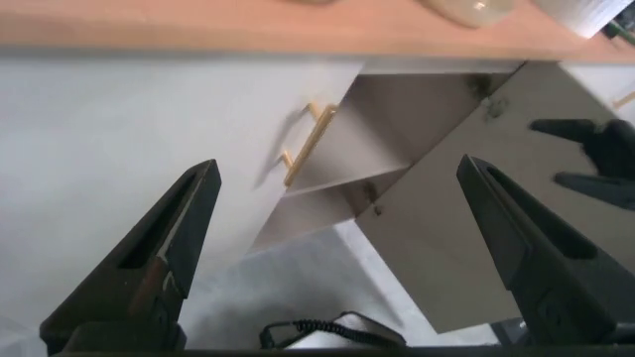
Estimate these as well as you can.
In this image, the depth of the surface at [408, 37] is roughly 25.6 cm.
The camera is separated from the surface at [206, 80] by 23.0 cm.
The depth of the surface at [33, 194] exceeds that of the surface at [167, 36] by 6.9 cm.
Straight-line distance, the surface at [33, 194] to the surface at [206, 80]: 15.8 cm.
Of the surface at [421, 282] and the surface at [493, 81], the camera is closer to the surface at [493, 81].
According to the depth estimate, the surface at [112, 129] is 22.1 cm from the camera.
